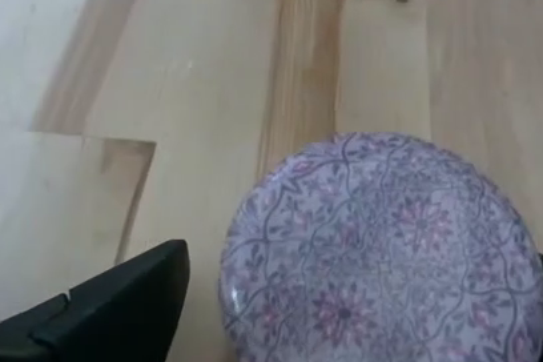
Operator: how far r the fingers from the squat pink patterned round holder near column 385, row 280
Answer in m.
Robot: 0.033 metres
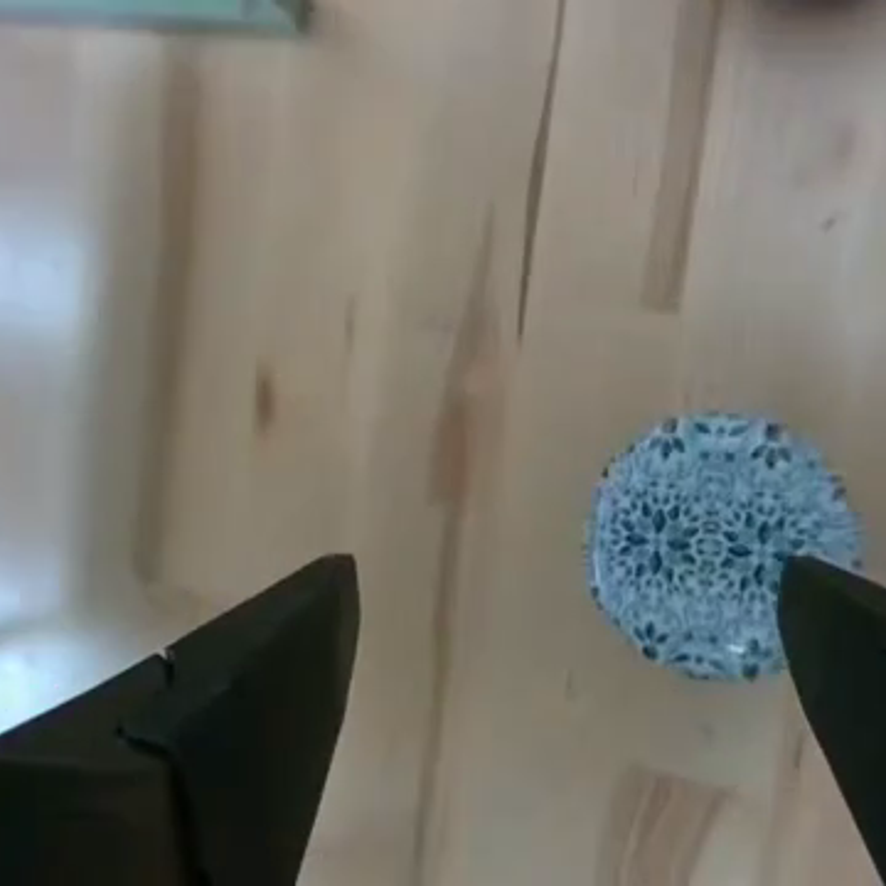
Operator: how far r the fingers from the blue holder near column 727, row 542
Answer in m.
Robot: 0.119 metres
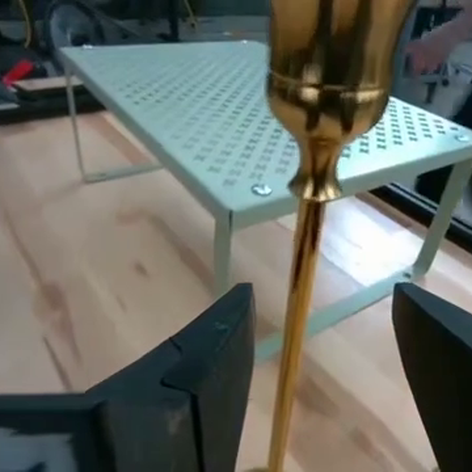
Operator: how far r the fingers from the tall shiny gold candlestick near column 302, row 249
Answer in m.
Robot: 0.017 metres
